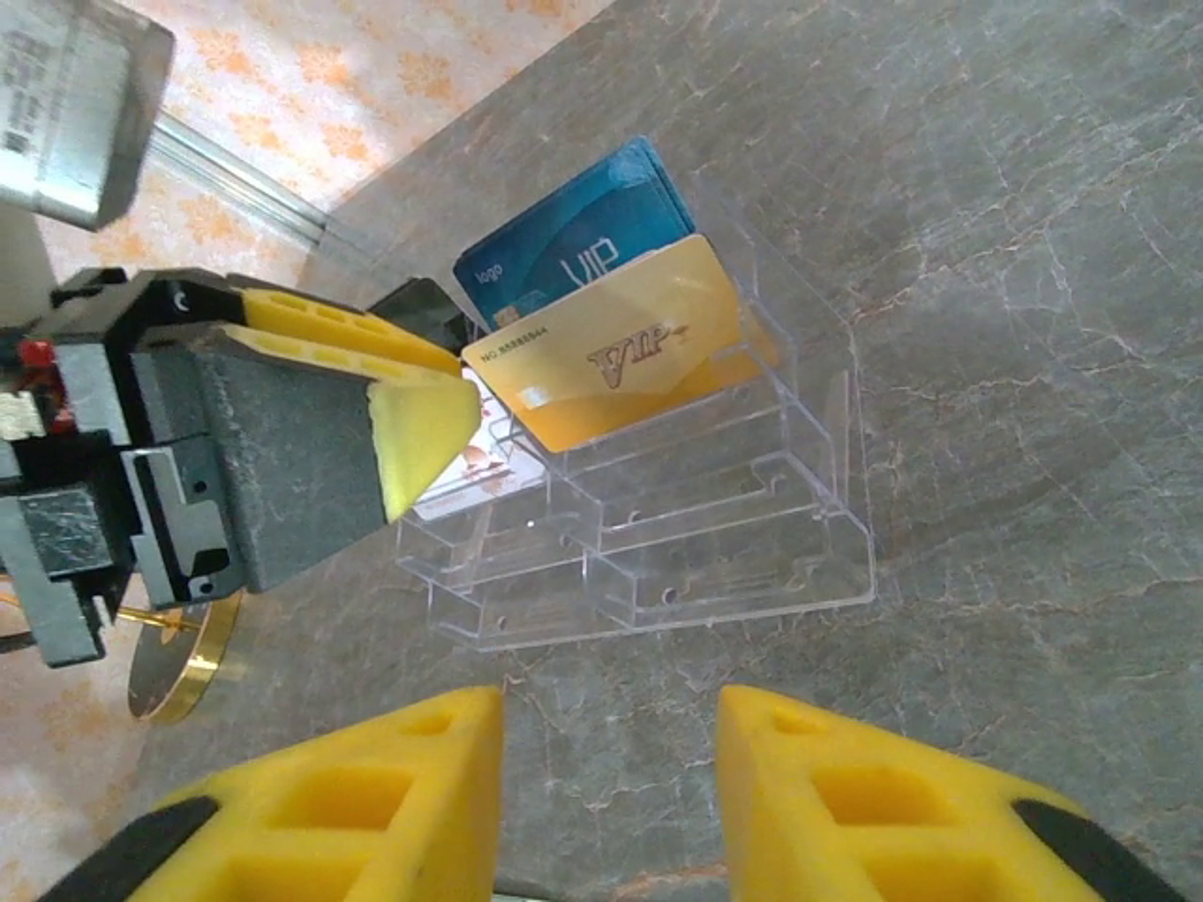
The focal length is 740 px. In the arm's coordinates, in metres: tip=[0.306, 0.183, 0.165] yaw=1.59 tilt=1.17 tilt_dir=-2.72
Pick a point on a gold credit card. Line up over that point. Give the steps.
Gold credit card: pixel (641, 342)
Where the gripper would land: (1008, 805)
Gap right in the picture ~ -0.048 m
Gap up in the picture ~ 0.129 m
Picture right, in the arm's axes = (cos(yaw), sin(yaw)) = (cos(1.59), sin(1.59)) = (-0.019, 1.000)
Picture up, in the arm's axes = (-sin(yaw), cos(yaw)) = (-1.000, -0.019)
Move = gap right * picture right + gap up * picture up = -0.048 * (-0.019, 1.000) + 0.129 * (-1.000, -0.019) = (-0.128, -0.050) m
Target = tip + move = (0.306, 0.183) + (-0.128, -0.050) = (0.178, 0.133) m
Distance to move = sqrt((-0.128)**2 + (-0.050)**2) = 0.137 m
Lined up already (within 0.02 m)? 0.137 >= 0.02, so no
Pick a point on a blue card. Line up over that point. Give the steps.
Blue card: pixel (621, 211)
Where the gripper would land: (1008, 805)
Gap right in the picture ~ -0.034 m
Gap up in the picture ~ 0.158 m
Picture right, in the arm's axes = (cos(yaw), sin(yaw)) = (cos(1.59), sin(1.59)) = (-0.019, 1.000)
Picture up, in the arm's axes = (-sin(yaw), cos(yaw)) = (-1.000, -0.019)
Move = gap right * picture right + gap up * picture up = -0.034 * (-0.019, 1.000) + 0.158 * (-1.000, -0.019) = (-0.157, -0.037) m
Target = tip + move = (0.306, 0.183) + (-0.157, -0.037) = (0.149, 0.146) m
Distance to move = sqrt((-0.157)**2 + (-0.037)**2) = 0.161 m
Lined up already (within 0.02 m)? 0.161 >= 0.02, so no
